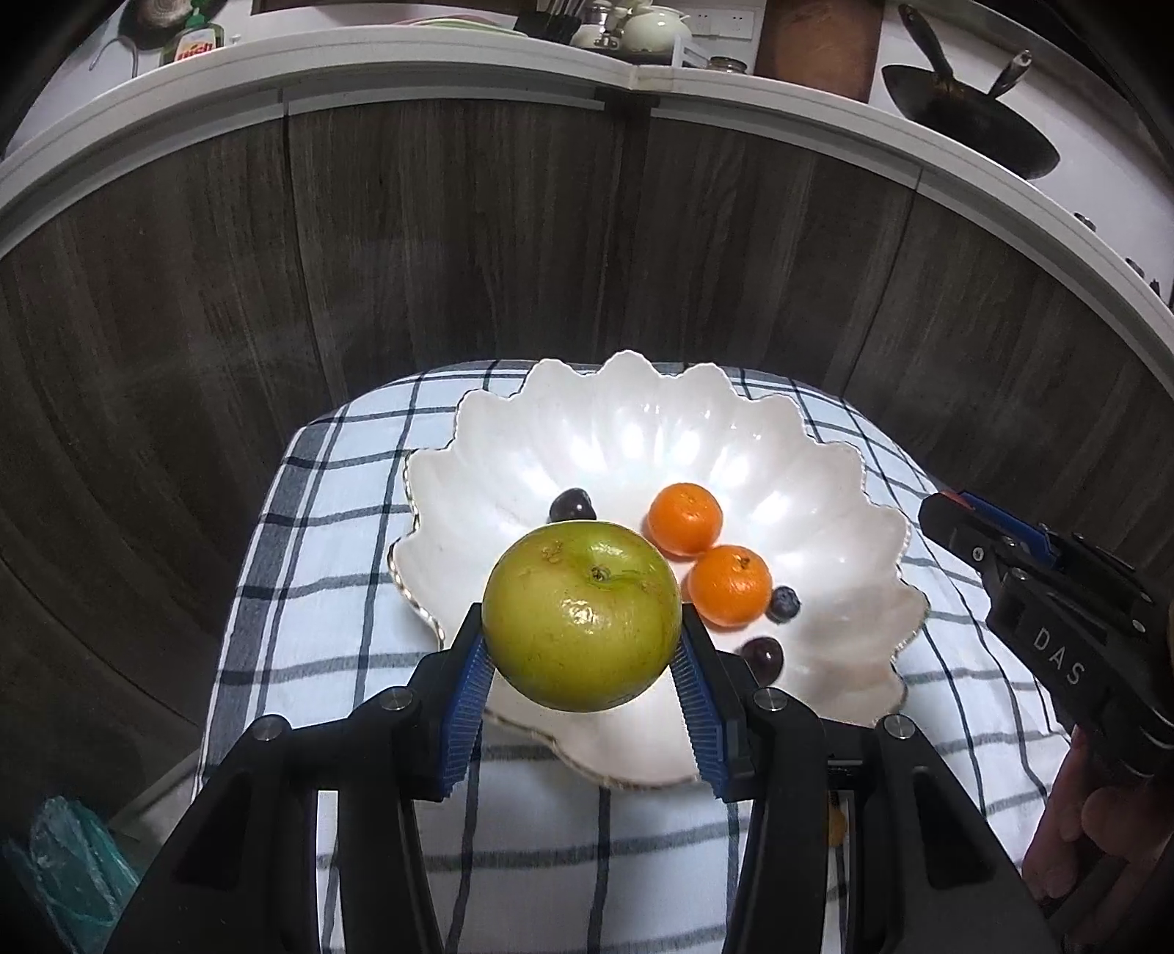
If image x increased to the left instead, would the x of the green apple at (x=580, y=607) minus the x of the dark cherry-like fruit at (x=764, y=654) be negative or positive? Positive.
If someone denied that the dark cherry-like fruit at (x=764, y=654) is nearer the camera than the green apple at (x=580, y=607), would they be right or wrong? Right.
In the camera view, does sliding the green apple at (x=580, y=607) toward the dark cherry-like fruit at (x=764, y=654) mean moving it right or left? Right.
Pulling the blueberry at (x=784, y=604) to centre it in the picture: is the leading edge its right or left side? Left.
